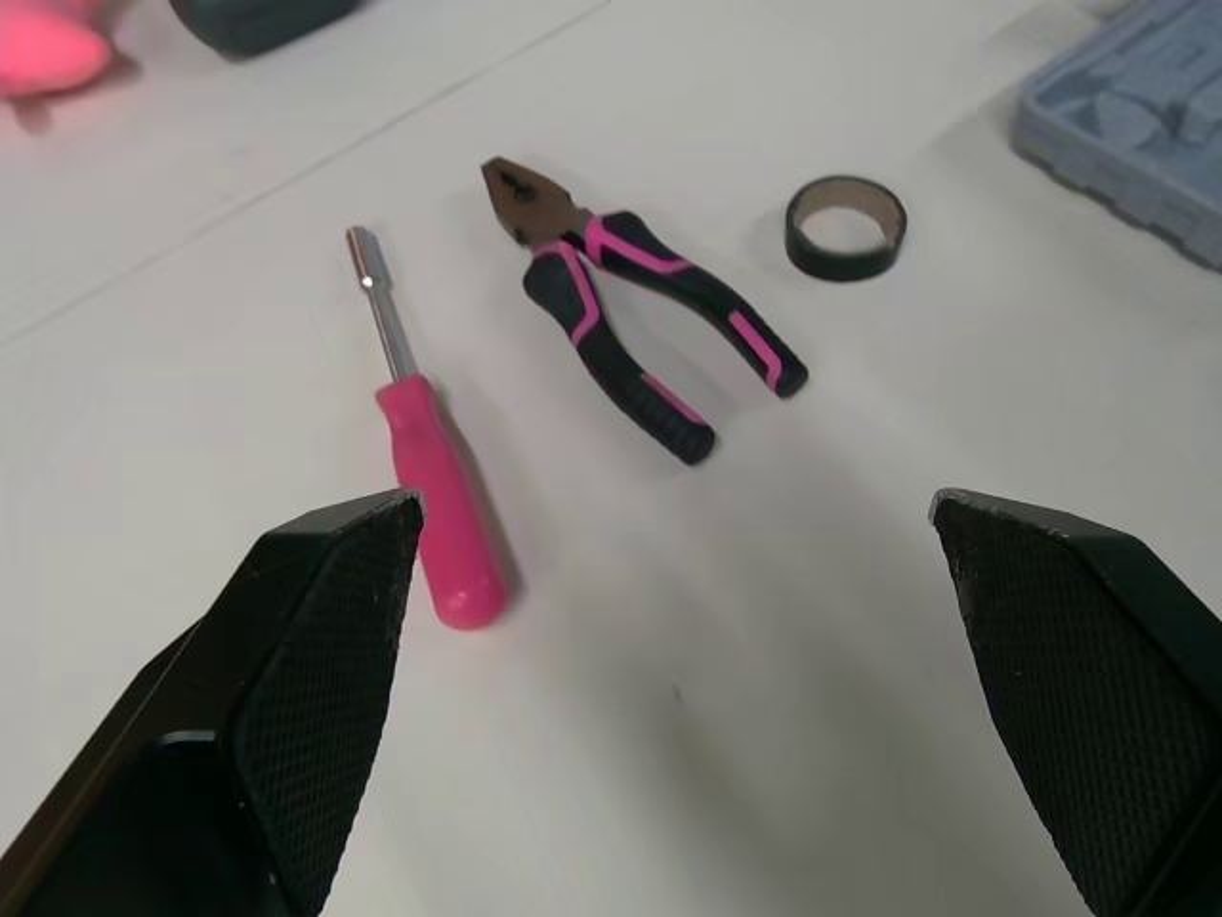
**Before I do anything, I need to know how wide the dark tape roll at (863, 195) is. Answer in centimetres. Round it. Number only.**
4

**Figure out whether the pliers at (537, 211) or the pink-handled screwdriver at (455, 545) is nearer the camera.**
pink-handled screwdriver

